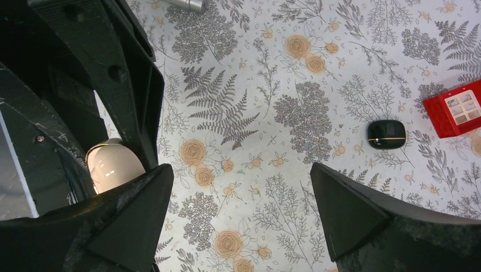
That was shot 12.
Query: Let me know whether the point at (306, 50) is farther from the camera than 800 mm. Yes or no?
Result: No
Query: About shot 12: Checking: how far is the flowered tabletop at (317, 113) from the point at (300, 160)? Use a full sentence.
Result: The flowered tabletop at (317, 113) and the point at (300, 160) sit about 79 mm from each other.
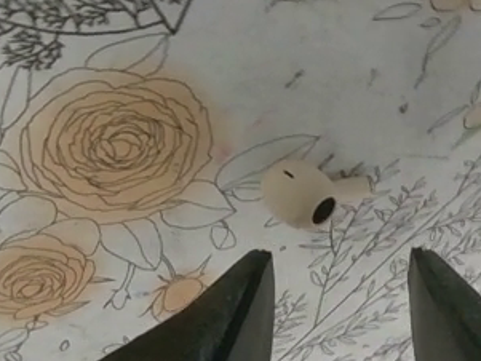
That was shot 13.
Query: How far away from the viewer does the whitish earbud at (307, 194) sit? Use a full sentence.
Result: The distance from the camera to the whitish earbud at (307, 194) comes out to 173 mm.
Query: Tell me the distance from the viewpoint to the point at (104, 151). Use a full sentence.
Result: The point at (104, 151) sits 147 mm from the camera.
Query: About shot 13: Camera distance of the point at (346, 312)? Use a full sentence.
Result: Looking through the camera, the point at (346, 312) is about 216 mm away.
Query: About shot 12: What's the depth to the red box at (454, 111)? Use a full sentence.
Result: From the lens, the red box at (454, 111) is about 379 mm away.
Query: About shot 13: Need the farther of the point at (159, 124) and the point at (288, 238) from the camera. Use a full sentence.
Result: Of the point at (159, 124) and the point at (288, 238), the one farther from the camera is the point at (288, 238).
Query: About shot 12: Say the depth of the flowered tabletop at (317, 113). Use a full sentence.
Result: From the lens, the flowered tabletop at (317, 113) is about 383 mm away.
